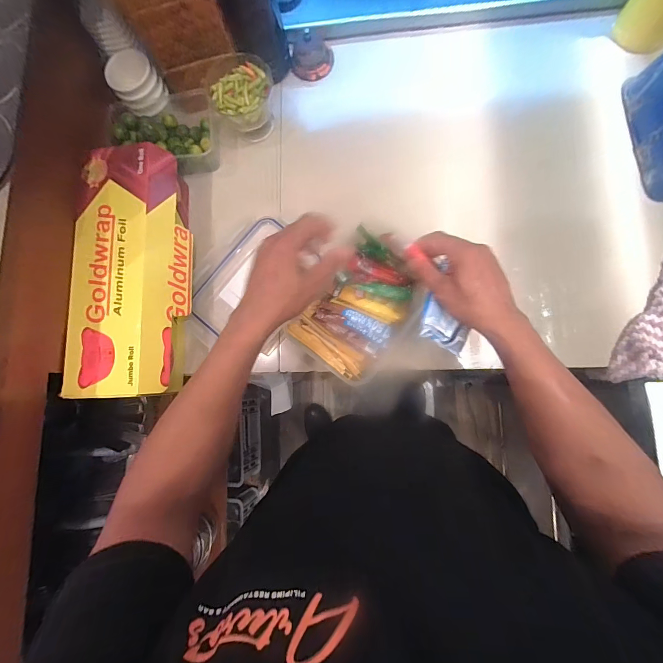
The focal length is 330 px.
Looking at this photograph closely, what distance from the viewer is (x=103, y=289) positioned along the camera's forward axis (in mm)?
450

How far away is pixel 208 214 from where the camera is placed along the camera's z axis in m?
0.565

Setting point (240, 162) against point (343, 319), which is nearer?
point (343, 319)

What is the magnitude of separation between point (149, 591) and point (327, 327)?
32.0 centimetres

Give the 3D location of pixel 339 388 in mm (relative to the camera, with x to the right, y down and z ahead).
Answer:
(32, 219, 1277)

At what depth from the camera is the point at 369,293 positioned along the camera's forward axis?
463mm

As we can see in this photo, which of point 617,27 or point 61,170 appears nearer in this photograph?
point 61,170

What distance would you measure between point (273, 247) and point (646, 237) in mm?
549

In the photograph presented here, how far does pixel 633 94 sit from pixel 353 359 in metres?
0.586

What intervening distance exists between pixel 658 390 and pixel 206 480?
596 millimetres

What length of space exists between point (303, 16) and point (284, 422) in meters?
1.116

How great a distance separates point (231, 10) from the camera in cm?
46.7

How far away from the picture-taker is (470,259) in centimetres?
33.0

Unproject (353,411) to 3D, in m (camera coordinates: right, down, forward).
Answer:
(0.084, 0.305, 1.280)

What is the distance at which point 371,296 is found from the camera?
0.463 meters

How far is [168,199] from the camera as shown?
1.556 ft

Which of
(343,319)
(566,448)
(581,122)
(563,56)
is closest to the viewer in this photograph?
(566,448)

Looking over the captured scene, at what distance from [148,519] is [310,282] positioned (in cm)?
25.2

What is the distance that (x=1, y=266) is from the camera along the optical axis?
14.74 inches

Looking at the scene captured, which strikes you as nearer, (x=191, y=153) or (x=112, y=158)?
(x=112, y=158)

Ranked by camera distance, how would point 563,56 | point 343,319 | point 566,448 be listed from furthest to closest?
point 563,56
point 343,319
point 566,448

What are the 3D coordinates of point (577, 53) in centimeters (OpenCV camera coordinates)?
(40.1, -45.3, 54.5)

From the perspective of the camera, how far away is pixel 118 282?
0.444 m
